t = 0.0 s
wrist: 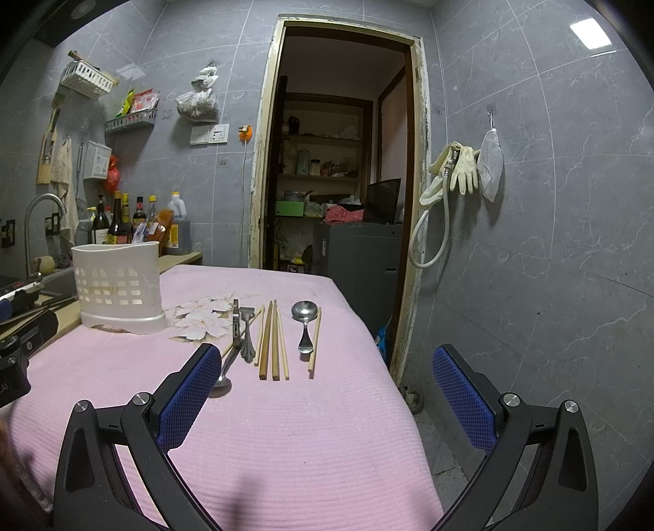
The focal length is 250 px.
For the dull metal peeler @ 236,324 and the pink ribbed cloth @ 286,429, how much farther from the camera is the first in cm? 19
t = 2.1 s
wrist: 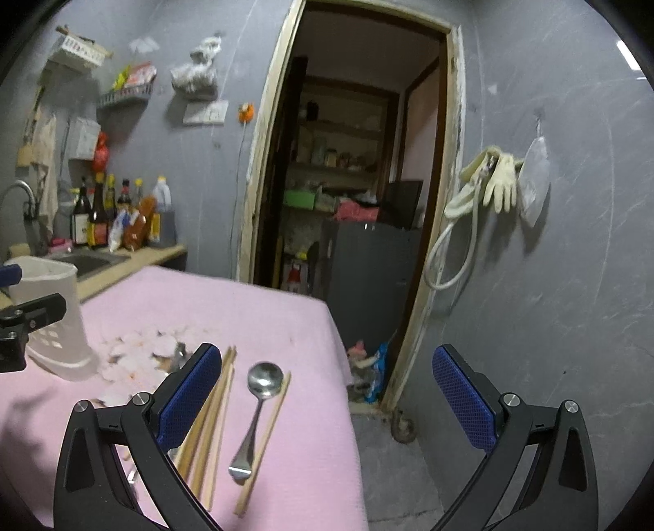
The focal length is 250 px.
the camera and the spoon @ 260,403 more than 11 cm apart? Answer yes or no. yes
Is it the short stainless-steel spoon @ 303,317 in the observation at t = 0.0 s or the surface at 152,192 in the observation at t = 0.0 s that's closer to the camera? short stainless-steel spoon @ 303,317 in the observation at t = 0.0 s
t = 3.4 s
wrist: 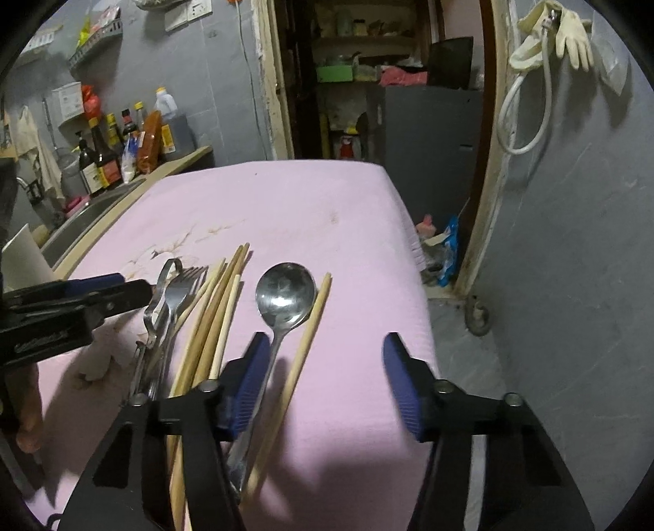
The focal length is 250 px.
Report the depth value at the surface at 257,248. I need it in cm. 23
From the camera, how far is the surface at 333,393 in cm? 12
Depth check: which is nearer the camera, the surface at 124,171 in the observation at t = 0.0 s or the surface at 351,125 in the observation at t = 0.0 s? surface at 124,171 in the observation at t = 0.0 s
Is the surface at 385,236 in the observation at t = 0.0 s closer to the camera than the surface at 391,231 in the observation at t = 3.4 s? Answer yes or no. no
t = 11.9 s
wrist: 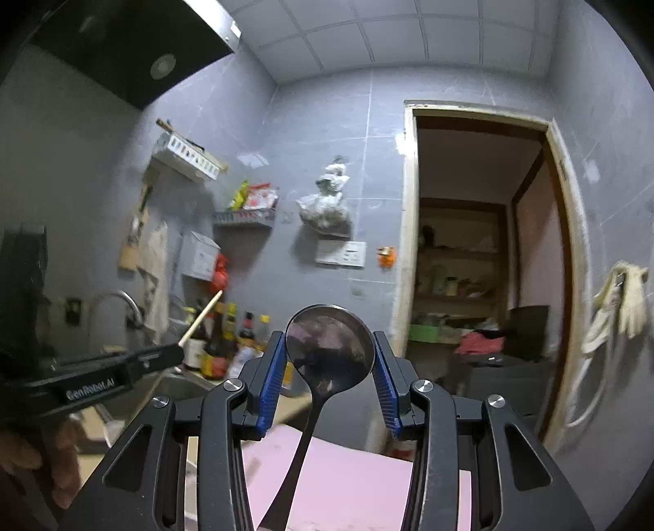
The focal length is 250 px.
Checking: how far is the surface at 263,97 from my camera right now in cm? 112
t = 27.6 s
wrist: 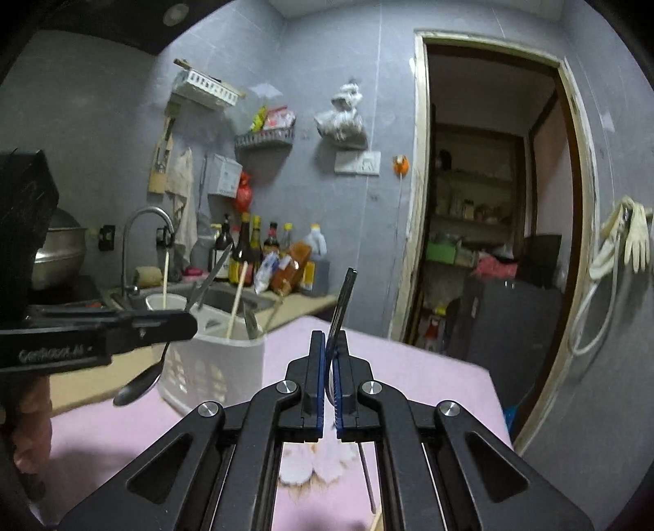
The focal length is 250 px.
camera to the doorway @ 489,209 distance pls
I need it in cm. 169
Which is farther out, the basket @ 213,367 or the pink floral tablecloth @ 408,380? pink floral tablecloth
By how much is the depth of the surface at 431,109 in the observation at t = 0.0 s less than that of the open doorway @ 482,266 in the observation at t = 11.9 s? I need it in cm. 88
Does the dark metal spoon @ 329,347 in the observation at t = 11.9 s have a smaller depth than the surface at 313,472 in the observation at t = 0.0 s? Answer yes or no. yes
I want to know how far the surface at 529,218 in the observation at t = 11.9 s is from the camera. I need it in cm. 129
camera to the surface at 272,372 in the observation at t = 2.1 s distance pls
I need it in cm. 27
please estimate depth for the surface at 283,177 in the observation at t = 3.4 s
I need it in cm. 35
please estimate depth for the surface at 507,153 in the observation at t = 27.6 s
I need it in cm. 154
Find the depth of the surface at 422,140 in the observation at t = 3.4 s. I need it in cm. 91
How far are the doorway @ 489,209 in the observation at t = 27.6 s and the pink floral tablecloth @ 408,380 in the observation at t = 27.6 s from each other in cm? 191
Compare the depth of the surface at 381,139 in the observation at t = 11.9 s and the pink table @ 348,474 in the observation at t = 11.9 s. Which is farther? surface at 381,139 in the observation at t = 11.9 s
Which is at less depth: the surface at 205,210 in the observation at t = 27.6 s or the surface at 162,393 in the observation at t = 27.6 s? surface at 162,393 in the observation at t = 27.6 s
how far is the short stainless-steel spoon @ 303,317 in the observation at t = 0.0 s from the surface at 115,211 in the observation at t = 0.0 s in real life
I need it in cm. 87
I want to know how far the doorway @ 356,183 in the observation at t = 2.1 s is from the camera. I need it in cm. 203
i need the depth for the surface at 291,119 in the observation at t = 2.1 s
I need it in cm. 160
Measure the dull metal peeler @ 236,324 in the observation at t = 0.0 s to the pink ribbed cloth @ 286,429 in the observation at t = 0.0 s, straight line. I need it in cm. 22
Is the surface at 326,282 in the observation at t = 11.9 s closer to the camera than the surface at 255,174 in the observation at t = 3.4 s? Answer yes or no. no
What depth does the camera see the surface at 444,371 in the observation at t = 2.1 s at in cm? 9
